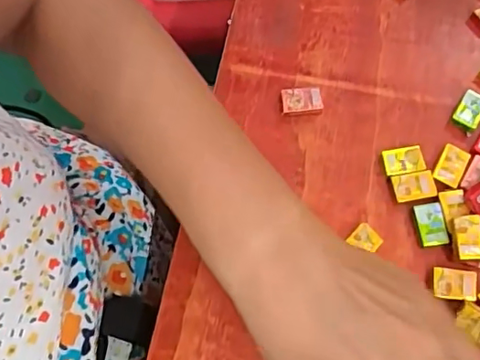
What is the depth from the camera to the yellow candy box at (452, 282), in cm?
29.2
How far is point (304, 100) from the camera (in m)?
0.330
